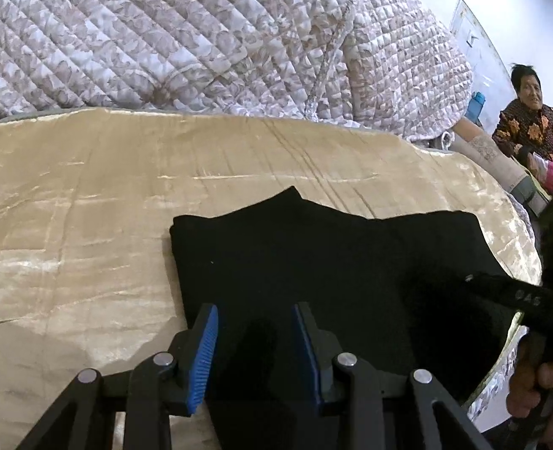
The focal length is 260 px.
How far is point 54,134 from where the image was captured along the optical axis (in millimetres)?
222

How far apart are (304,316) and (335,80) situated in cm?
51.2

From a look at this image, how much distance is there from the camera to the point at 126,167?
0.218 m

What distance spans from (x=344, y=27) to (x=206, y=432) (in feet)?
1.892

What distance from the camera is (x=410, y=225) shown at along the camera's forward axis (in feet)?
0.863

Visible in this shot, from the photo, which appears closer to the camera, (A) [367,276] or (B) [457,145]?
(A) [367,276]

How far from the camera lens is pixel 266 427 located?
97 millimetres

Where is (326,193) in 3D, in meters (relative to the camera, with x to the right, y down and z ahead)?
(0.057, -0.035, 0.289)

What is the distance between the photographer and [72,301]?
113mm

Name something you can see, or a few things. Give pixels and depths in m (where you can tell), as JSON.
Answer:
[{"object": "quilt", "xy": [173, 36], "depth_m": 0.300}, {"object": "shiny golden-beige sheet", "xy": [46, 222], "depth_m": 0.142}, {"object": "person", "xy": [529, 129]}, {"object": "pants", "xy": [325, 272], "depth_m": 0.181}]

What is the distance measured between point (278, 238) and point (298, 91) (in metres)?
0.393

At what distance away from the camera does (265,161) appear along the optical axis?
0.295m

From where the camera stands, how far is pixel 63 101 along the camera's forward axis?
267mm

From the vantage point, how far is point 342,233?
21.9 centimetres

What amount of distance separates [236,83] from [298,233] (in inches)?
13.28

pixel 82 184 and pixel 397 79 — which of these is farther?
pixel 397 79

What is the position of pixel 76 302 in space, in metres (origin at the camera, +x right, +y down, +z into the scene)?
(-0.118, 0.045, 0.114)

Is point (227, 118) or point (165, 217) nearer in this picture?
point (165, 217)
